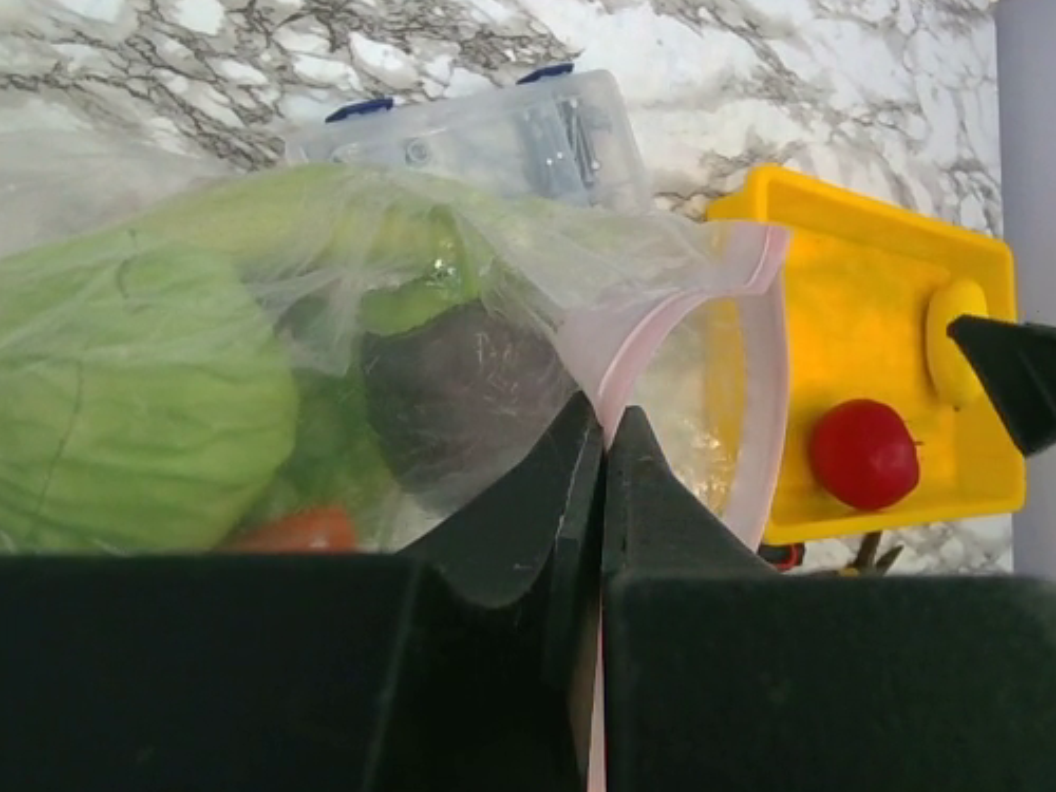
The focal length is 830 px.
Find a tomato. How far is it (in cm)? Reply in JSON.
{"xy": [860, 446], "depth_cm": 59.4}
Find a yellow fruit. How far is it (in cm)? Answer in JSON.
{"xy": [951, 379], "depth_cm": 74.2}
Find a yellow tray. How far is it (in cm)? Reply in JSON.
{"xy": [866, 267], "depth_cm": 71.9}
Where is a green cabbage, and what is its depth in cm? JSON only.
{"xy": [129, 385], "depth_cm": 21.9}
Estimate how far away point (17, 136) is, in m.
0.328
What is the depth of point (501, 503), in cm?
9.4
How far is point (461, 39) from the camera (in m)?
0.472
